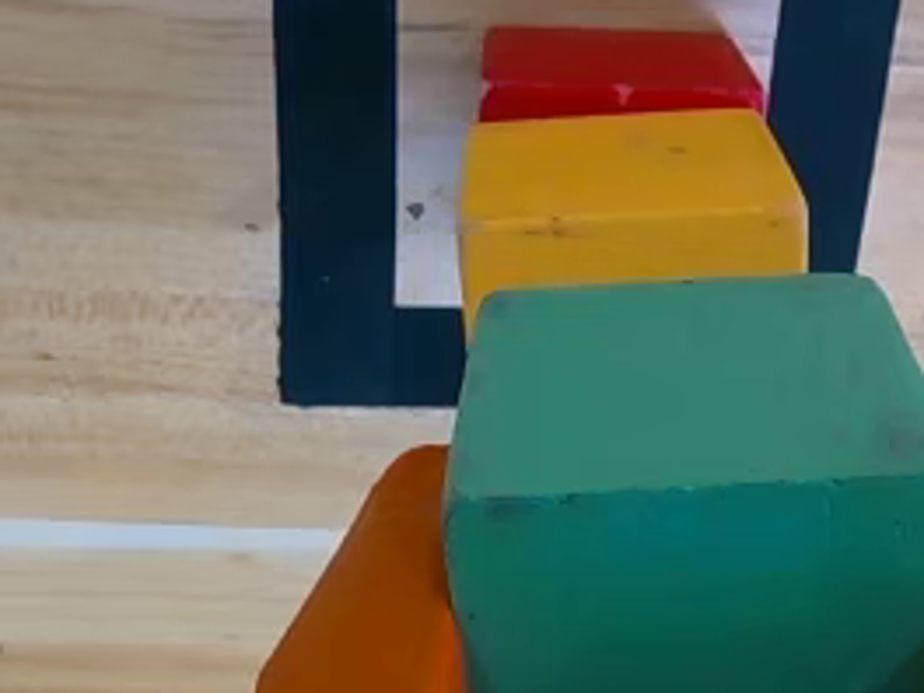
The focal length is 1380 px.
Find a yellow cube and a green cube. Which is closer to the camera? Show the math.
Yellow cube: pixel (635, 194), depth ≈ 16.2 cm
Green cube: pixel (705, 488), depth ≈ 10.4 cm
Comparison: 10.4 < 16.2
Answer: green cube
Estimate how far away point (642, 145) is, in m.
0.176
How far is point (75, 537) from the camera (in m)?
0.262
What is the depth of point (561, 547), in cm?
10.8
